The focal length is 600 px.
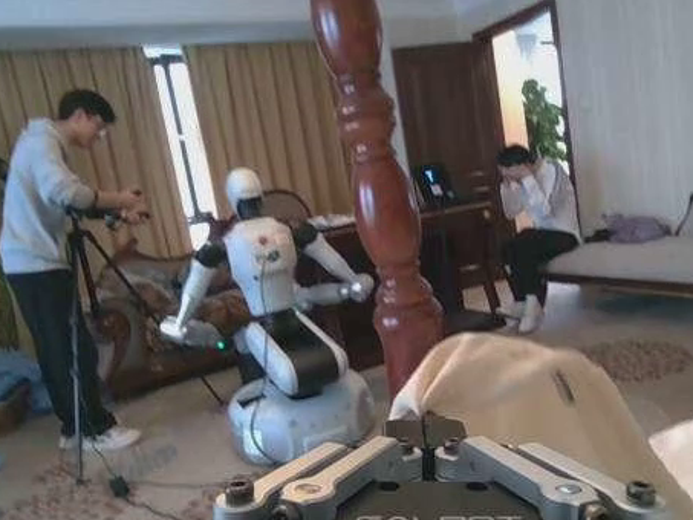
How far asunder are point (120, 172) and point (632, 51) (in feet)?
12.003

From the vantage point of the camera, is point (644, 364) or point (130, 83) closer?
point (644, 364)

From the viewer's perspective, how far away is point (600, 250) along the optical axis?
352.1 cm

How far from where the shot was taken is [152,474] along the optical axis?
94.28 inches

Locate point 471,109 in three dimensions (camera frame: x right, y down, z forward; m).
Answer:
(1.024, -1.223, 4.869)

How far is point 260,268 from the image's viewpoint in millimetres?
2454

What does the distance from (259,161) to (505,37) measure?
2206 mm

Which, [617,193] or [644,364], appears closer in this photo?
[644,364]

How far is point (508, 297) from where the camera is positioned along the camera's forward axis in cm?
395.4

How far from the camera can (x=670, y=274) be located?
2902mm

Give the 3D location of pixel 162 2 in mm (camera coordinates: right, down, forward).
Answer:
(-1211, -1712, 4148)

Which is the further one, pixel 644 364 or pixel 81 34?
pixel 81 34

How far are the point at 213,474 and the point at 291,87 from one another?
142.02 inches

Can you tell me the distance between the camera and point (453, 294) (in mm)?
3676

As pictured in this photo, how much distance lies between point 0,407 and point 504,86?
163.02 inches

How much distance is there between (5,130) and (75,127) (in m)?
1.907

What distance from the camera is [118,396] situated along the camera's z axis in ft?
11.264

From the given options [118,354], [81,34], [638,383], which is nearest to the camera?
[638,383]

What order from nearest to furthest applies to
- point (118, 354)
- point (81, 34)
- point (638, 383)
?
point (638, 383) < point (118, 354) < point (81, 34)

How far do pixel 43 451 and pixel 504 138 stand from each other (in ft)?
12.827

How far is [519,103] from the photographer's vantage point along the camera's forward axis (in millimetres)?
4952

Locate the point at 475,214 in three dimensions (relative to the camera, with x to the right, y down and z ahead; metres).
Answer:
(0.755, -0.263, 3.482)

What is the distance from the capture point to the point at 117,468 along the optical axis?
2520 mm
